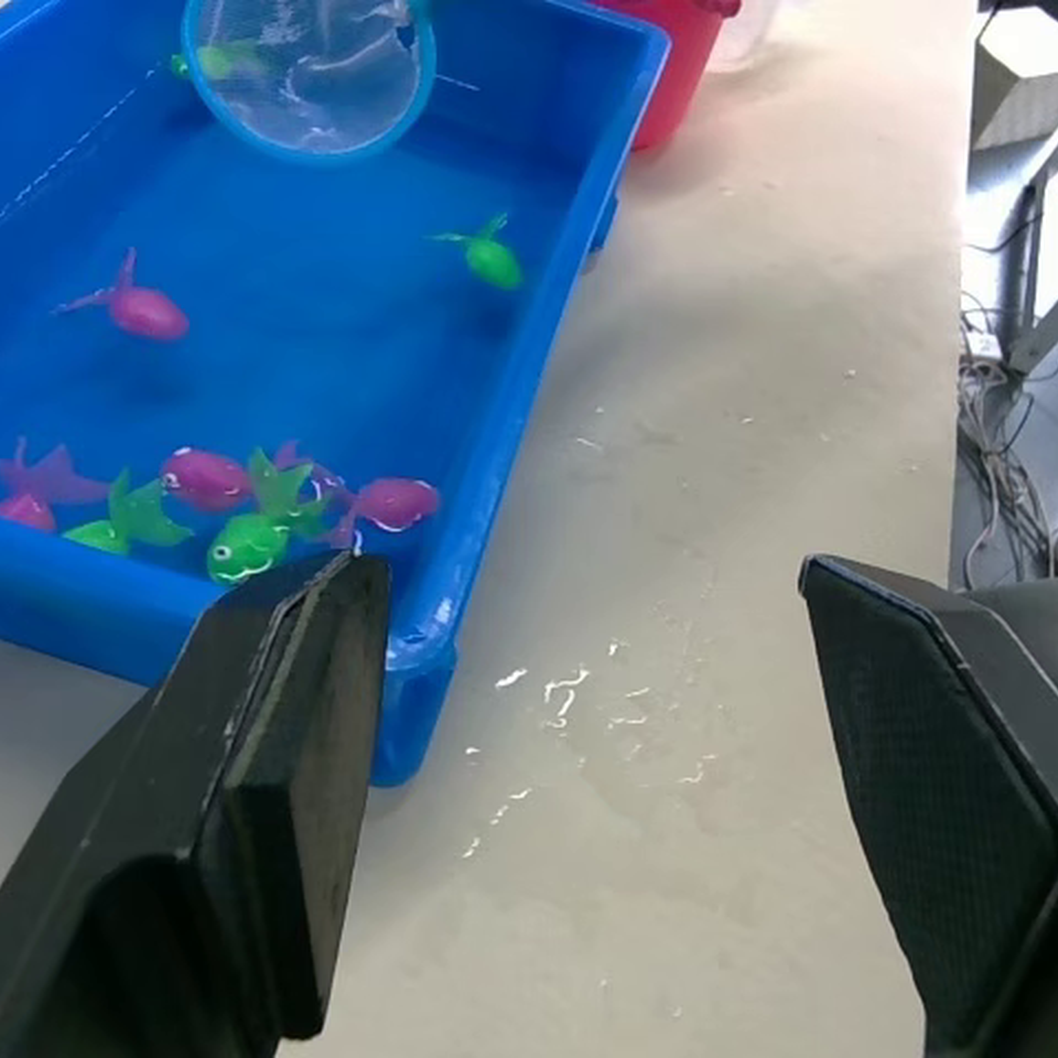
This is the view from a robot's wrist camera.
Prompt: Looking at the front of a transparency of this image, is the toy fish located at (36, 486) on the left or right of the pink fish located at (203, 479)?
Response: left

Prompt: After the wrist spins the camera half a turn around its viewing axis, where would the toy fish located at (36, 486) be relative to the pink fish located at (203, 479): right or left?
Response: right

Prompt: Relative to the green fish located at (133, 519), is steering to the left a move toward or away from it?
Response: toward

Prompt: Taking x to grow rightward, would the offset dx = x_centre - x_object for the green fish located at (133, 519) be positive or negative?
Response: positive

